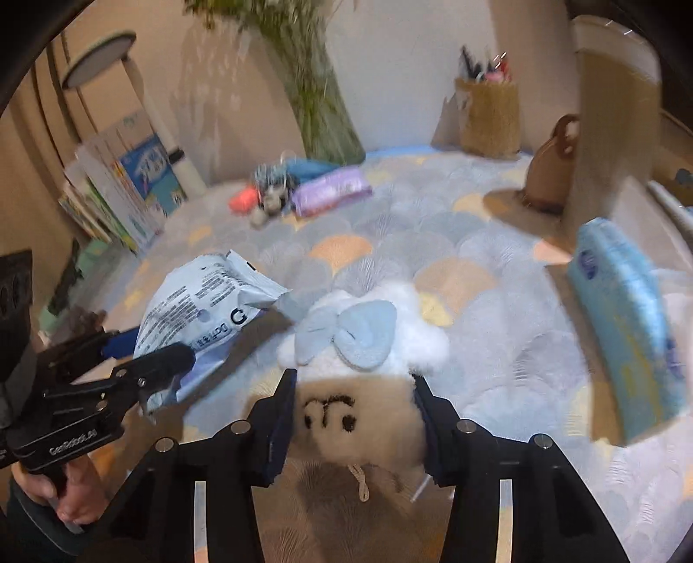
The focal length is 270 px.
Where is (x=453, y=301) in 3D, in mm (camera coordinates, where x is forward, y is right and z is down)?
(162, 67, -3)

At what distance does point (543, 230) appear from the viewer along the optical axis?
177 millimetres

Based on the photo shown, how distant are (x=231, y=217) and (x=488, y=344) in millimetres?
361

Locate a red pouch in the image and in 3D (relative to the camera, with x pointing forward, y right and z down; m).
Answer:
[243, 202], at (0.324, -0.144, -0.142)

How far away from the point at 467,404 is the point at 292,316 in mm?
131

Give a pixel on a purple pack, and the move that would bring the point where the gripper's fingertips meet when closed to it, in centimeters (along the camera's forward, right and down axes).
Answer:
[331,191], offset (13.2, -1.9, -15.7)

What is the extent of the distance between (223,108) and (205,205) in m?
0.201

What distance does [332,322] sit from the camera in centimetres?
12.1

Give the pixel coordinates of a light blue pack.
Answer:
[628,325]

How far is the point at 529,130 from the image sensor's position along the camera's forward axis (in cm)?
28.1

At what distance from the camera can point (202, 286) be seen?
12.7 centimetres

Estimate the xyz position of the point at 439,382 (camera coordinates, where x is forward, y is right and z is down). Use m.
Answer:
(0.133, 0.048, 0.041)

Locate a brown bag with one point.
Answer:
[550,173]

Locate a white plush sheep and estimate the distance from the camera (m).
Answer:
(360, 329), 0.117 m

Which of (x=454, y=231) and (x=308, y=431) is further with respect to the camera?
(x=454, y=231)

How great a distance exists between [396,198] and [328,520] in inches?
10.73

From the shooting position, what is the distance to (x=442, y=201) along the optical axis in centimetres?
23.5

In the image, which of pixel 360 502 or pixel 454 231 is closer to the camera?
pixel 360 502

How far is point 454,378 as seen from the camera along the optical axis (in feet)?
0.430

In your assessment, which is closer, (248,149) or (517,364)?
(517,364)

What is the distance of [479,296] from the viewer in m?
0.158

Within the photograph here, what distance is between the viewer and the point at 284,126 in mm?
385
